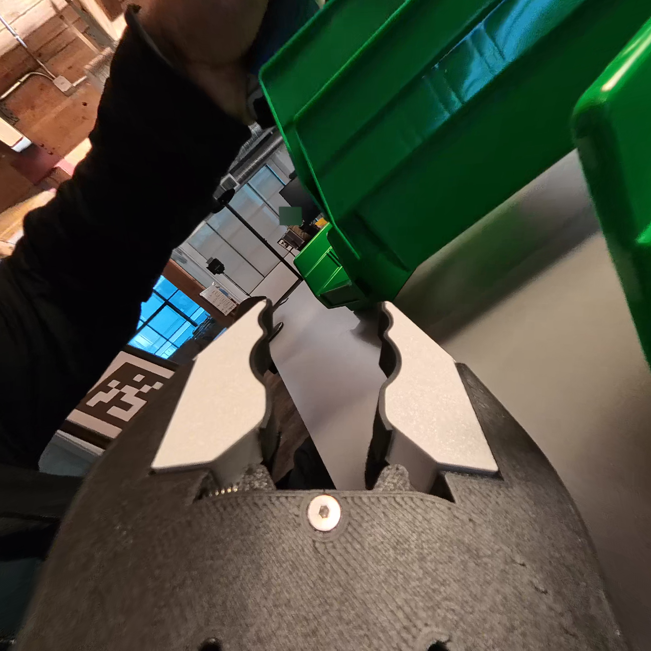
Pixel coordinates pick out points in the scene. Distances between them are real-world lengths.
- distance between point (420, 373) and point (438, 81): 14.1 cm.
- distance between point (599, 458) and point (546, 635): 8.3 cm.
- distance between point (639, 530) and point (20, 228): 480.5 cm.
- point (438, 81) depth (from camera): 13.1 cm.
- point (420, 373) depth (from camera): 8.8 cm.
